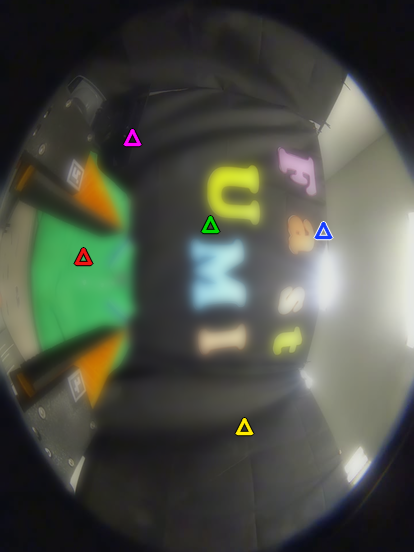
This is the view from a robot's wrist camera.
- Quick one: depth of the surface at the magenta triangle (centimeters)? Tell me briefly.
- Its depth is about 36.2 centimeters.
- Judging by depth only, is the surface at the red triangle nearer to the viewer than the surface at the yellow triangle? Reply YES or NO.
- YES.
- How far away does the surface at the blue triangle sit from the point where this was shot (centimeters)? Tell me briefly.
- The depth is 106.3 centimeters.
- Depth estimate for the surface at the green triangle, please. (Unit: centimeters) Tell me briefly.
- Roughly 92.6 centimeters from the viewpoint.
